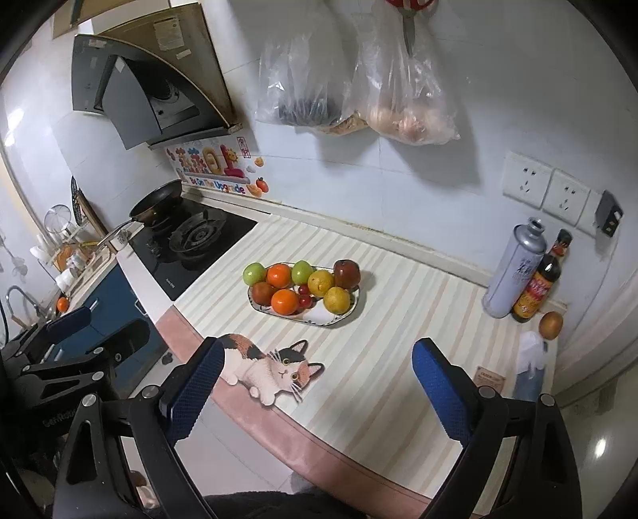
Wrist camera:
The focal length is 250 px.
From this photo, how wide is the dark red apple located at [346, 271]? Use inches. 2.2
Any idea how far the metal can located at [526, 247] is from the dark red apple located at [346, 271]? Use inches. 14.6
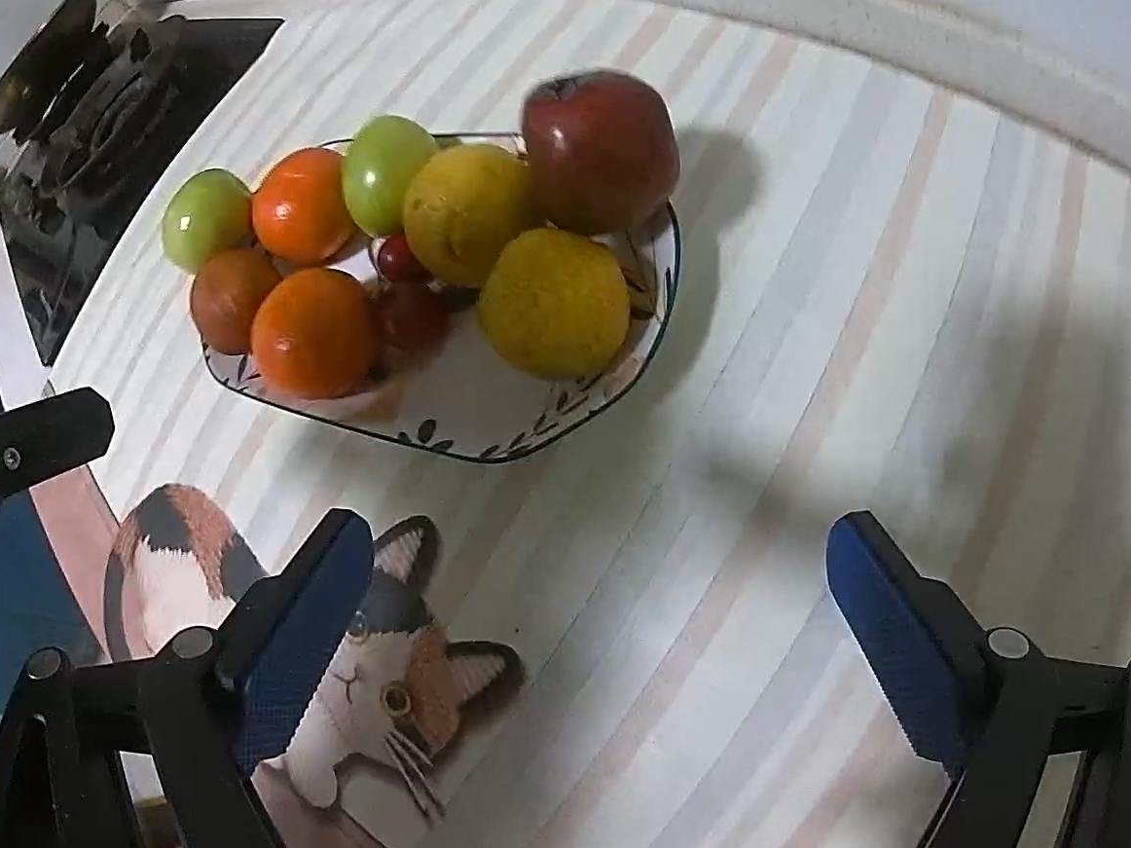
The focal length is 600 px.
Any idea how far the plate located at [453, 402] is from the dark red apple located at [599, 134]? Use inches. 5.1
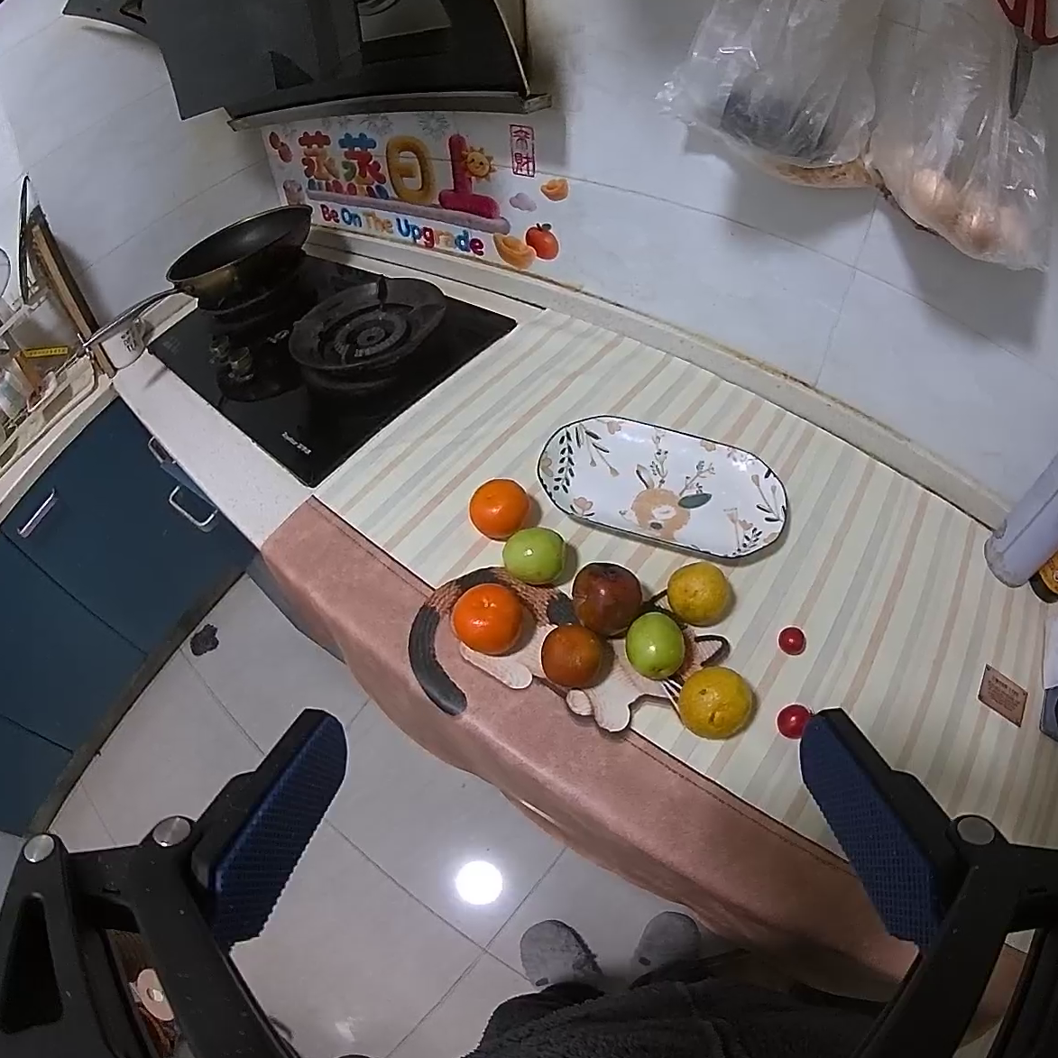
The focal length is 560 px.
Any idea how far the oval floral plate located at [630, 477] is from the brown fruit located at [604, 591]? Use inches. 7.4
